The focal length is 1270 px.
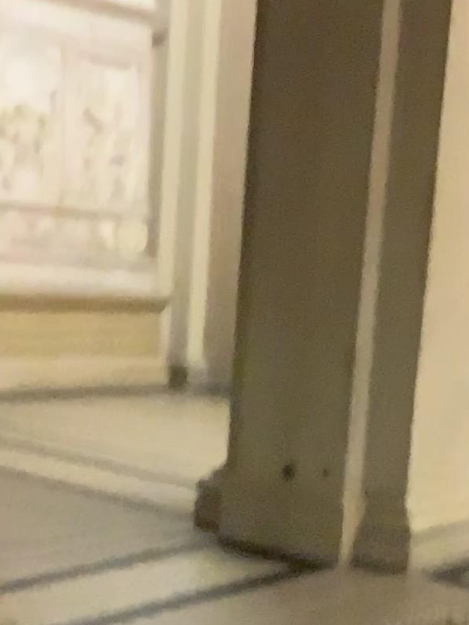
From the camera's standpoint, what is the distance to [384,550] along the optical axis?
15.5 ft

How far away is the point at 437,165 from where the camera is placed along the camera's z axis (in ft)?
15.9

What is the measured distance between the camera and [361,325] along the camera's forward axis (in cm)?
490

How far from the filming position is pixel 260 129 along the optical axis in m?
5.09

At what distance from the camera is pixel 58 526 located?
4.83 m

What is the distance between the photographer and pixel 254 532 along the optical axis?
488 cm

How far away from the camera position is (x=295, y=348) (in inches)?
196

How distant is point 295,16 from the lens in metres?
4.98
